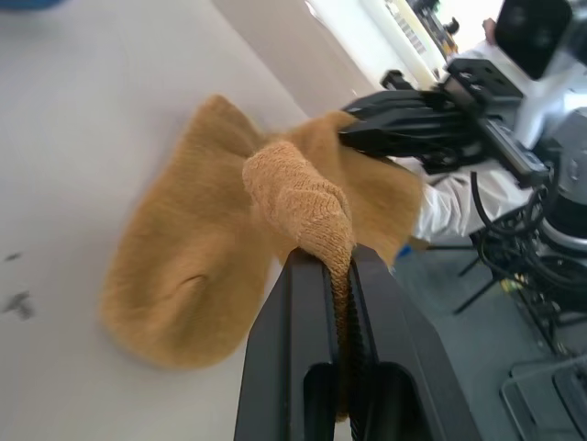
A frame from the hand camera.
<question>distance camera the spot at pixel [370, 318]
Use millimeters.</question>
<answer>Approx. 65mm</answer>
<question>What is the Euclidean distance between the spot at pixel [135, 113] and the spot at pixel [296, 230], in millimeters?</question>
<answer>Approx. 137mm</answer>
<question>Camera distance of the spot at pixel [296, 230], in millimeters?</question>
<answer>Approx. 83mm</answer>
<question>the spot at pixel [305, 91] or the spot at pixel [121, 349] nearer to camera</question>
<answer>The spot at pixel [121, 349]</answer>
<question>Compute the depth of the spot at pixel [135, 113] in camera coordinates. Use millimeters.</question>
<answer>Approx. 179mm</answer>
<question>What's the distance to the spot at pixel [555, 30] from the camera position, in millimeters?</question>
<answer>Approx. 156mm</answer>
